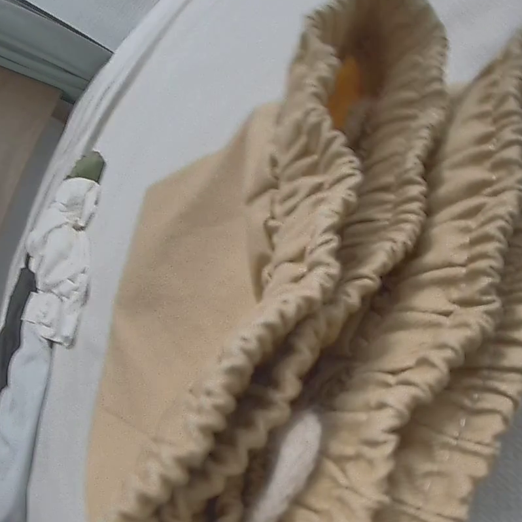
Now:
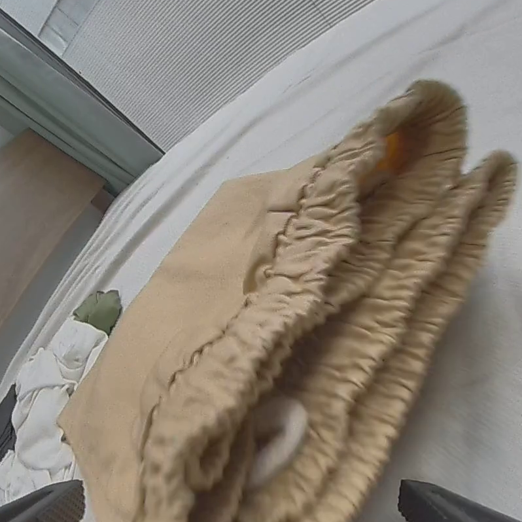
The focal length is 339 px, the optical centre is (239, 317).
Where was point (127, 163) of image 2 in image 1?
[80, 69]
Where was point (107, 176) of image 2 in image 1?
[62, 86]
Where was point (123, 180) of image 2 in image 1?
[78, 87]
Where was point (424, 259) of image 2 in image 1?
moved
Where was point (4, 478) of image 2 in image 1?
[33, 313]
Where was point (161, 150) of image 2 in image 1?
[109, 50]
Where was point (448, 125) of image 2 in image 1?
moved
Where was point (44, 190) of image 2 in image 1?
[5, 111]
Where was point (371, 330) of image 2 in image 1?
moved
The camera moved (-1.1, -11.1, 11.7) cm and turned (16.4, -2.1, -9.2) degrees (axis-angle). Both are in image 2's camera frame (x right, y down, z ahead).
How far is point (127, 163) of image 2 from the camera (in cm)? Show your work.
Same point in image 1: (80, 69)
Lens distortion: too large to triangulate
Depth ≈ 116.5 cm
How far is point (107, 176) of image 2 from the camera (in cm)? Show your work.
Same point in image 1: (62, 86)
Lens distortion: too large to triangulate
Depth ≈ 121.8 cm
